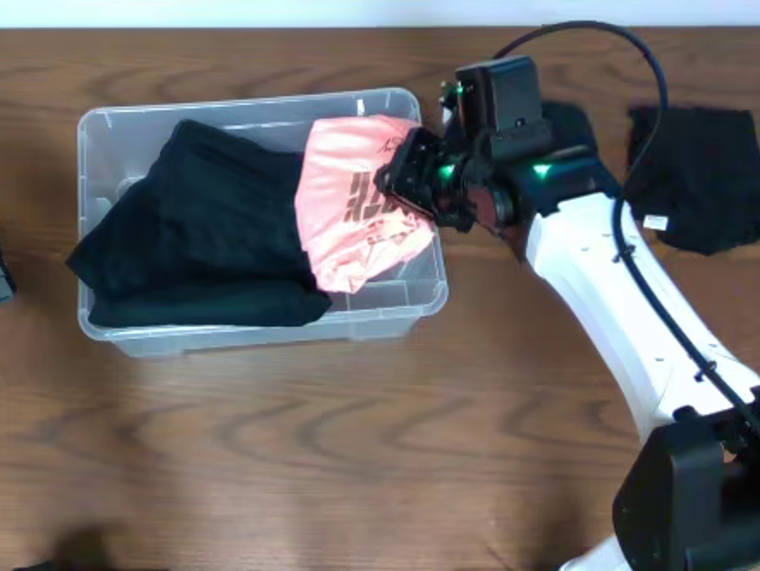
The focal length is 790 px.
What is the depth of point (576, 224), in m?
0.530
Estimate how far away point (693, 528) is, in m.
0.437
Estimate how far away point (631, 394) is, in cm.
48.9
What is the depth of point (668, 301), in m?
0.484
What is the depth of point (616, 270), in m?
0.503
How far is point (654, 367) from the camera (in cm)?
46.1
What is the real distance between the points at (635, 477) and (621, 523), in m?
0.050
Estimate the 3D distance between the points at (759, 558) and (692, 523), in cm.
6.1
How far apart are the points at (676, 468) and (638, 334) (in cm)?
9.0
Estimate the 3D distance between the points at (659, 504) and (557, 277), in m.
0.169
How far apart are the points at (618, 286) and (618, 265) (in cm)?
1.6
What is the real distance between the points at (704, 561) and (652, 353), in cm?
12.2
